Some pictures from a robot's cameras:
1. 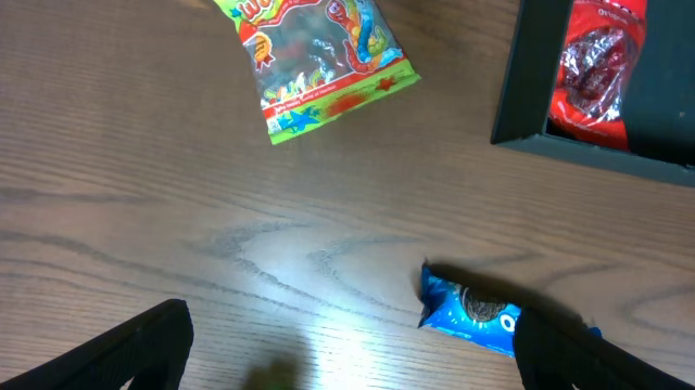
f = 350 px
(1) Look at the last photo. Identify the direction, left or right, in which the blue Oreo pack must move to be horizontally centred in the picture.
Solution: Left
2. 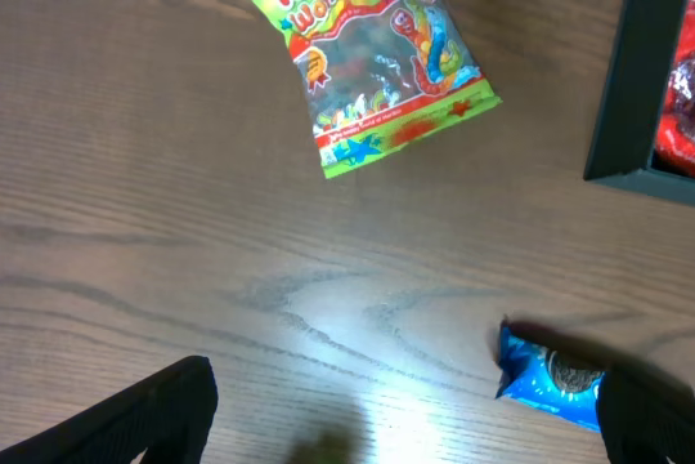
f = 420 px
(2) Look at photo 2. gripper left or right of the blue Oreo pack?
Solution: Left
